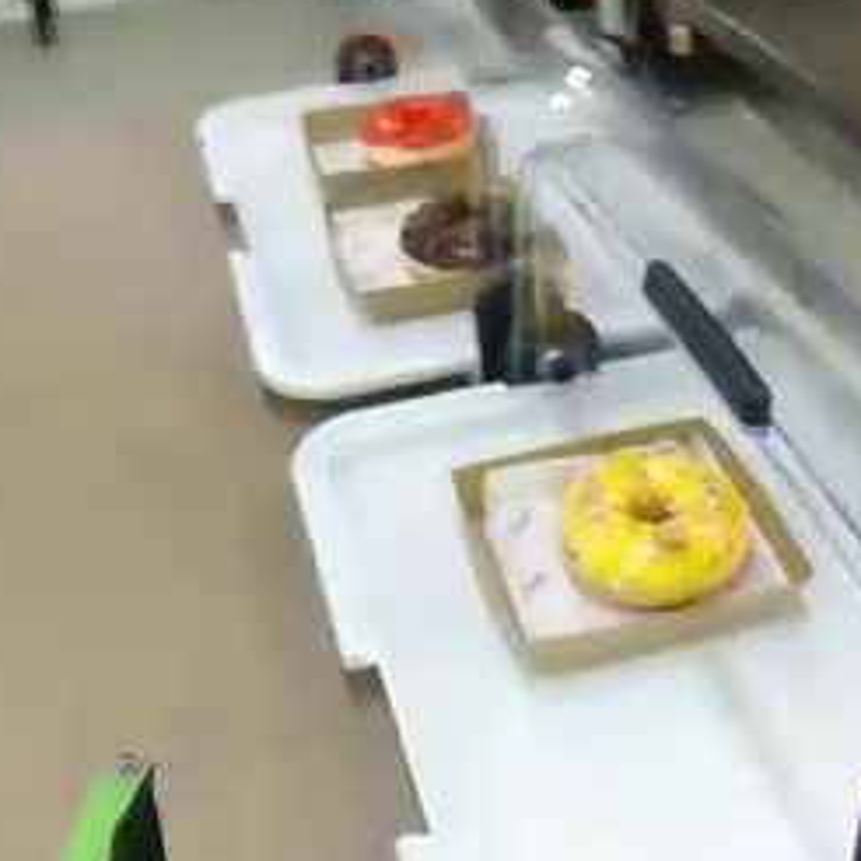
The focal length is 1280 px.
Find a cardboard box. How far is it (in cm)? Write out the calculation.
Position in the image: (775, 582)
Opposite edges: (482, 578), (774, 505)
Apparent size = sqrt((774 - 482)^2 + (578 - 505)^2) = 301 px
Physical size: about 14.8 cm
Depth = focal length * physical size / apparent size = 1280 * 14.8 / 301 = 62.9 cm
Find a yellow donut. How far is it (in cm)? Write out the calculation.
Position in the image: (656, 530)
Opposite edges: (565, 528), (750, 528)
Apparent size = 750 - 565 = 185 px
Physical size: about 8.9 cm
Depth = focal length * physical size / apparent size = 1280 * 8.9 / 185 = 61.6 cm
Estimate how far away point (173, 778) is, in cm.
54.7
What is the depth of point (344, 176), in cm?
92.5
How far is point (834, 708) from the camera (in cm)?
53.9
